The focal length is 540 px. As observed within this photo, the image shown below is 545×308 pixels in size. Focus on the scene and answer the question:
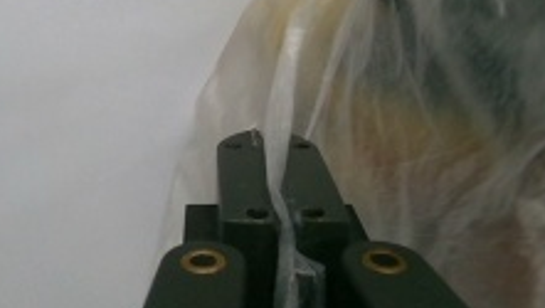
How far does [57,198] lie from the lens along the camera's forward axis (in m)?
0.15

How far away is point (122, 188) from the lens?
0.16 m

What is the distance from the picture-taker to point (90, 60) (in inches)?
7.21

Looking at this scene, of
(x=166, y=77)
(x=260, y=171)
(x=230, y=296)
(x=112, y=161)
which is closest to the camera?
(x=230, y=296)

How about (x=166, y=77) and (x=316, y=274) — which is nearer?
(x=316, y=274)

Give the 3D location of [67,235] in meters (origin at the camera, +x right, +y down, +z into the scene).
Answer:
(-0.059, 0.023, 0.148)

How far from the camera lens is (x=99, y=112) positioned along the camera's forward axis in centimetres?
17.2

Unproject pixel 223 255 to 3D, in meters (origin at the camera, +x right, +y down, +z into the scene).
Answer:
(-0.007, 0.014, 0.074)

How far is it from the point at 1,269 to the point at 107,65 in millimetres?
79

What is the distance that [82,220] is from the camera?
15.1 cm

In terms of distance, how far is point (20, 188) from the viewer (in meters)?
0.15

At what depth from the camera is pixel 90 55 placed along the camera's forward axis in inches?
7.26

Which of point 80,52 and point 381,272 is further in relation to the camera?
point 80,52

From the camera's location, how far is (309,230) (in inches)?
3.27

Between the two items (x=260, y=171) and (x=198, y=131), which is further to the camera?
(x=198, y=131)

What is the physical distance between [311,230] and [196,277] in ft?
0.07

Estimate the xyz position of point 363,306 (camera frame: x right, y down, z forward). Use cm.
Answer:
(1.1, 1.9, 6.8)

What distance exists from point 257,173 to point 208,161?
0.245 ft

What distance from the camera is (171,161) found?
16.9cm

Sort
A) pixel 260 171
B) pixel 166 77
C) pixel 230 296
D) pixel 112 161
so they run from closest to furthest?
pixel 230 296, pixel 260 171, pixel 112 161, pixel 166 77

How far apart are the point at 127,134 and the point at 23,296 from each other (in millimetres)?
60

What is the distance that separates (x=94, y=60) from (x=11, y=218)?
0.07 meters
